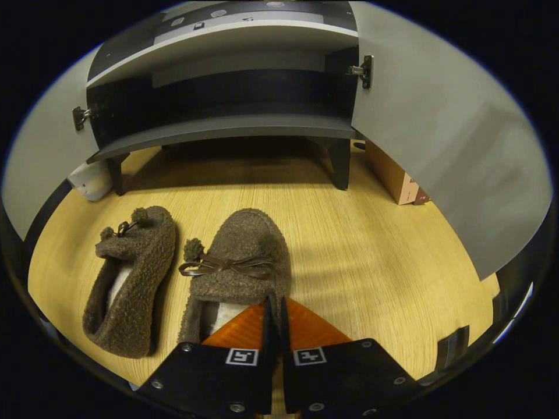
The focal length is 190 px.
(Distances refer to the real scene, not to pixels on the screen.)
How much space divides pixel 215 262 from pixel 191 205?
0.611 ft

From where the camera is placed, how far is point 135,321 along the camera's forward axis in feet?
0.322

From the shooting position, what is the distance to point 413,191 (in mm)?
286

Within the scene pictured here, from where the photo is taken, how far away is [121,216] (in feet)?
0.840

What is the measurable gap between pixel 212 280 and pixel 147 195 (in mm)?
291

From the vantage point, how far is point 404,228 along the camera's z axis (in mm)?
262

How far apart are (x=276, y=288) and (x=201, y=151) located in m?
0.439

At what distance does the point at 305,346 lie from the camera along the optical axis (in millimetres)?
70

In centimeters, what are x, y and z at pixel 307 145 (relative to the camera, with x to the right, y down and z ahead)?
(7.5, -19.3, 46.4)

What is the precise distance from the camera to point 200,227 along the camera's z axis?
25.1cm

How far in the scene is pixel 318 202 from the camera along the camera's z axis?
0.303 metres

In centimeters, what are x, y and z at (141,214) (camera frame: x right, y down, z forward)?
(-15.4, 0.5, 16.6)

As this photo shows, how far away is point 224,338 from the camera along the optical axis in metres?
0.076

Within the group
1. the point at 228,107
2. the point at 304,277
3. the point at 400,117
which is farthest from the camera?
the point at 228,107

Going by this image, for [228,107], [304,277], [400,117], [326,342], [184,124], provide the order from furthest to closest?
[228,107] > [184,124] > [304,277] > [400,117] > [326,342]

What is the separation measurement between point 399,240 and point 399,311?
0.127 m

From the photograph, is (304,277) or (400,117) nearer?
(400,117)

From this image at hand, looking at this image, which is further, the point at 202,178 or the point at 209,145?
the point at 209,145

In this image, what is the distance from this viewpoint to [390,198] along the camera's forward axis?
0.322 metres

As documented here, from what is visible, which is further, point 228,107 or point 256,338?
point 228,107

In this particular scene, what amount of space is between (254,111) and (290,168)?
0.494 feet

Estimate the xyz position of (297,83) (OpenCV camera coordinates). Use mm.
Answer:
(47, -352, 355)
